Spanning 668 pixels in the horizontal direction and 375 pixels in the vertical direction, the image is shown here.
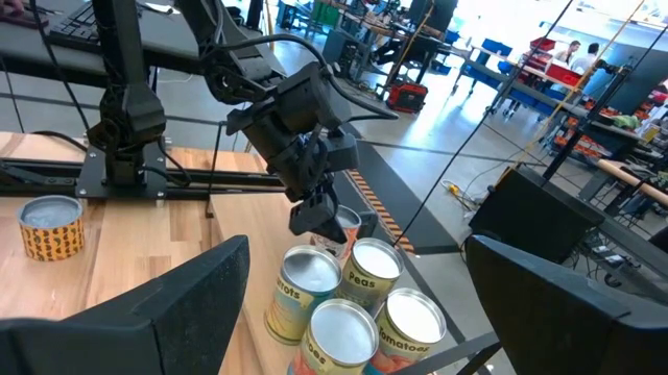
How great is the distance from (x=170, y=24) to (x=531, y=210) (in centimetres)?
224.1

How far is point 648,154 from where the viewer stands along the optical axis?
2.287m

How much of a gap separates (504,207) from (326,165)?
7.372ft

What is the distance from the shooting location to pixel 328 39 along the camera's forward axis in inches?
186.06

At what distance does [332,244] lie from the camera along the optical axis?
1.575 ft

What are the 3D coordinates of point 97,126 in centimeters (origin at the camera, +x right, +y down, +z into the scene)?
(-34.6, -9.4, 49.5)

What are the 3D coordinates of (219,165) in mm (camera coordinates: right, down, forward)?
(-235, -52, 710)

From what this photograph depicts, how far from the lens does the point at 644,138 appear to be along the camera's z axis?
245.2cm

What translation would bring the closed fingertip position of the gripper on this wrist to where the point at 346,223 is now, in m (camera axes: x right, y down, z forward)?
(0.011, 0.031, 0.386)

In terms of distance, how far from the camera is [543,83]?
175.11 inches

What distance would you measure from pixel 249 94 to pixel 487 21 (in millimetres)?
5402

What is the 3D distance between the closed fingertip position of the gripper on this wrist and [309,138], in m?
0.319

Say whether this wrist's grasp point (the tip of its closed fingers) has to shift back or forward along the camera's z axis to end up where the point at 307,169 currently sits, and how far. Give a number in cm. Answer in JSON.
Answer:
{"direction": "forward", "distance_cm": 31.5}

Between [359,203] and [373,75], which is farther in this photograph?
[373,75]

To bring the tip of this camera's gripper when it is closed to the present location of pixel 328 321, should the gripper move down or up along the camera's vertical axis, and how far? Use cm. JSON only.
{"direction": "down", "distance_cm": 10.8}

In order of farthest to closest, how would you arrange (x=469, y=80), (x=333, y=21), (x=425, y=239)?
(x=469, y=80) → (x=333, y=21) → (x=425, y=239)

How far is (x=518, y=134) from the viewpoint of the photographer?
472.2 centimetres

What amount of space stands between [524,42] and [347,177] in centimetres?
380.6

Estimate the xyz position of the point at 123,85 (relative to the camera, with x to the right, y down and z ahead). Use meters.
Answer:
(-0.294, -0.147, 0.474)

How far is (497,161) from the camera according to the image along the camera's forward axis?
3.973 metres

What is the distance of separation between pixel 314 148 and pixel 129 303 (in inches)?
14.53

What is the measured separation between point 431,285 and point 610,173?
139.1 centimetres

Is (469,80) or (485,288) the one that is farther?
(469,80)

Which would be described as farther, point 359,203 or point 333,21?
point 333,21

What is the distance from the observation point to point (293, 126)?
39.0 cm

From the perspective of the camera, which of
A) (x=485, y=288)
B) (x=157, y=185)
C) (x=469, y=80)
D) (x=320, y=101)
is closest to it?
(x=485, y=288)

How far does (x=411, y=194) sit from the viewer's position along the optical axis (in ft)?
8.900
